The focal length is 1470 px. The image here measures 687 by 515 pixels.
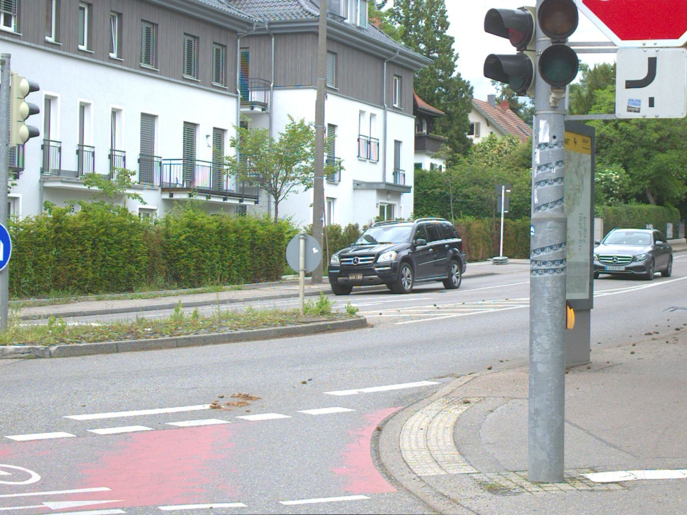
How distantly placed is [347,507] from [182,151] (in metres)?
41.6

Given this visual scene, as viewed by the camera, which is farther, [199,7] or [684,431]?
[199,7]

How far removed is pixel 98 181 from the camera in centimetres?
3889

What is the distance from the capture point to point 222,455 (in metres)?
10.2

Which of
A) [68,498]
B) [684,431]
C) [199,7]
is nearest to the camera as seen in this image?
[68,498]

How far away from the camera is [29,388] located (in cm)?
1385

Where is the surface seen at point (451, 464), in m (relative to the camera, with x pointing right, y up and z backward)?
(0.72, -1.38, -9.87)

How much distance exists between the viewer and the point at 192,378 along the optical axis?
15.0 meters

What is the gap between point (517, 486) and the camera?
909 cm

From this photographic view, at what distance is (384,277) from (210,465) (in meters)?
25.7

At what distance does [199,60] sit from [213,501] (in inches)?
1710

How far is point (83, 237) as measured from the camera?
1299 inches

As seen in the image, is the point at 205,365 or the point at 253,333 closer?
the point at 205,365

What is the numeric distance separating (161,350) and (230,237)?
781 inches

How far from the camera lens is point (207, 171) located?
169 feet

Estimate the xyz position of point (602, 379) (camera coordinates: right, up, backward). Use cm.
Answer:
(254, -119, -1446)

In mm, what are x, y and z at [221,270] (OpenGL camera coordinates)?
(-3090, -318, -37212)

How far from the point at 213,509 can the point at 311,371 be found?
783 cm

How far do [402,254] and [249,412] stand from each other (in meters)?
23.2

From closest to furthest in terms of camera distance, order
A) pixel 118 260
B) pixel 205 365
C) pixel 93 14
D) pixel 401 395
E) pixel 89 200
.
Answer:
pixel 401 395 → pixel 205 365 → pixel 118 260 → pixel 89 200 → pixel 93 14

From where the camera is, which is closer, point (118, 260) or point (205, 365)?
point (205, 365)

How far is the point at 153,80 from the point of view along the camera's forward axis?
47.5m

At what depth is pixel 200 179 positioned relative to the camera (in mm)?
50895
